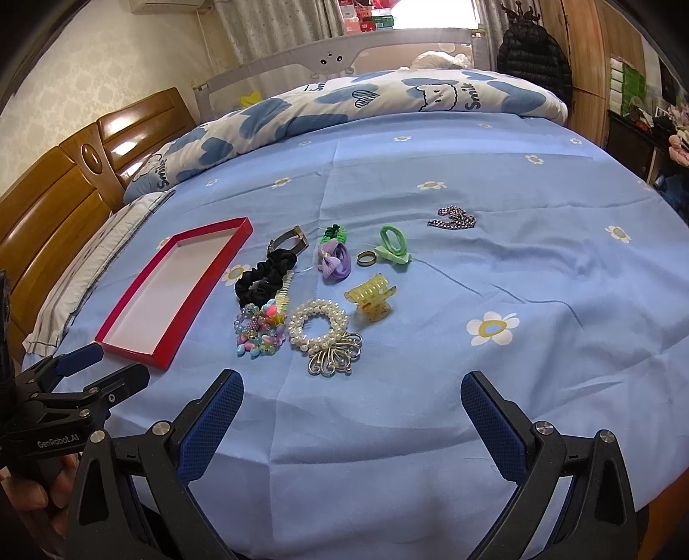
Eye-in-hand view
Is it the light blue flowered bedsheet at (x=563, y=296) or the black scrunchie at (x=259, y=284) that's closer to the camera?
light blue flowered bedsheet

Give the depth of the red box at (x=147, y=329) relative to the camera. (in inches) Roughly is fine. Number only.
12

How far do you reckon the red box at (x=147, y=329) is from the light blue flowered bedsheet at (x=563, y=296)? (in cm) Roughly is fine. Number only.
52

